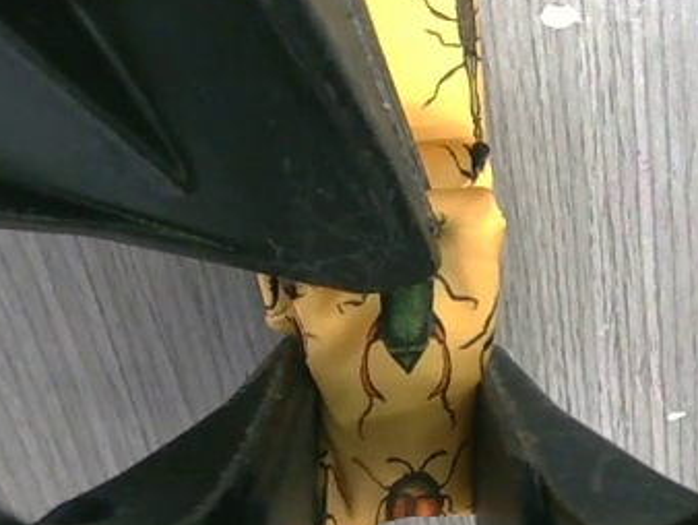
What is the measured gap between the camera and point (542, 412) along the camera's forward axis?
10.2 cm

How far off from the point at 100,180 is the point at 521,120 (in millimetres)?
74

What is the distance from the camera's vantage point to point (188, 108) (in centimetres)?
7.9

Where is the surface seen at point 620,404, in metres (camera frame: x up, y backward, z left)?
(-0.028, -0.155, -0.053)

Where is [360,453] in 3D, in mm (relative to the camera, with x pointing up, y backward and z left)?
(-29, -123, -2)

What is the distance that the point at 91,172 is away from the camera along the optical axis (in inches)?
3.34

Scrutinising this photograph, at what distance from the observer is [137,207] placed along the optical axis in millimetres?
92

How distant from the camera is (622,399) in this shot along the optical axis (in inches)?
6.08

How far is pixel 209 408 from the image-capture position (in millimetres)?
160

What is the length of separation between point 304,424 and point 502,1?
73 millimetres

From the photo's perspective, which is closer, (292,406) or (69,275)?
(292,406)

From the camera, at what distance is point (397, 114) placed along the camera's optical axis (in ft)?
0.329

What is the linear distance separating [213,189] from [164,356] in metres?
0.073

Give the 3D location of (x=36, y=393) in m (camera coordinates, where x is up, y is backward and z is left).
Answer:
(-0.025, -0.161, 0.060)

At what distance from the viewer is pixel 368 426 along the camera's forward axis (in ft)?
0.399

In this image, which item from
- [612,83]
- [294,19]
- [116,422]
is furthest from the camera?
[116,422]

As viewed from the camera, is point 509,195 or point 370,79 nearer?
point 370,79

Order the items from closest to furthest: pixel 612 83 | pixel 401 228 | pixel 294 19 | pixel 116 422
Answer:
pixel 294 19 → pixel 401 228 → pixel 612 83 → pixel 116 422

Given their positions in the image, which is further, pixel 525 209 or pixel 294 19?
pixel 525 209

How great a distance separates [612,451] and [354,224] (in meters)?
0.040

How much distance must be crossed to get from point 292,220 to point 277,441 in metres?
0.026

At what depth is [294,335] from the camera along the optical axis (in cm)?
13.1
